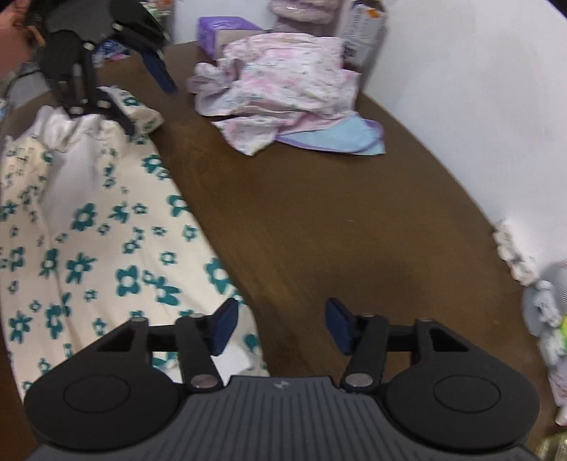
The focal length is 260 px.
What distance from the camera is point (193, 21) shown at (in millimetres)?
968

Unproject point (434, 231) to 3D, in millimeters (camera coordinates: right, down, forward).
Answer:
(188, -10, 291)

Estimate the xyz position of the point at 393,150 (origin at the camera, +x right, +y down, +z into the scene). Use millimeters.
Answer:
(164, -132, 355)

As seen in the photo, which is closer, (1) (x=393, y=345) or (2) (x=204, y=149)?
(1) (x=393, y=345)

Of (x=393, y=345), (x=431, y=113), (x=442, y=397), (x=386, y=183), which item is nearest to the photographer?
(x=442, y=397)

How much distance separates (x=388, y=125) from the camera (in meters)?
0.393

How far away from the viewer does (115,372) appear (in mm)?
52

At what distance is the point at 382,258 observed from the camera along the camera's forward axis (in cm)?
25.5

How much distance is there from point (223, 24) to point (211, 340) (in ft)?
1.703

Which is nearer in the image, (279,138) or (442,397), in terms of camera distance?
(442,397)

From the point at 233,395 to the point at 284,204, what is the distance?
8.82 inches

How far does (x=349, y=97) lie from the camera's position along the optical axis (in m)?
0.321

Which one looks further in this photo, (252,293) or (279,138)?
(279,138)

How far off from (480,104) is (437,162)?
0.421 ft

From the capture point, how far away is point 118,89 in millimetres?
286

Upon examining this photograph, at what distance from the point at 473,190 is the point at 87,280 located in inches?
20.75

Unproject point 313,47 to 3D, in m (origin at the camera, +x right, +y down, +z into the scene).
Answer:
(0.043, -0.279, 0.309)

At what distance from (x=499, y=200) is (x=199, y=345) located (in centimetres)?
45.2

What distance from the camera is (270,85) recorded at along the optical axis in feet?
0.909

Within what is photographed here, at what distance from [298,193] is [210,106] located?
0.589ft

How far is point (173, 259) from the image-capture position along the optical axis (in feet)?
0.683

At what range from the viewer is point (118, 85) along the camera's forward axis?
0.335 m

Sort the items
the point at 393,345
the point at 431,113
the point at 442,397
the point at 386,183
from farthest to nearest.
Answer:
the point at 431,113 > the point at 386,183 > the point at 393,345 > the point at 442,397
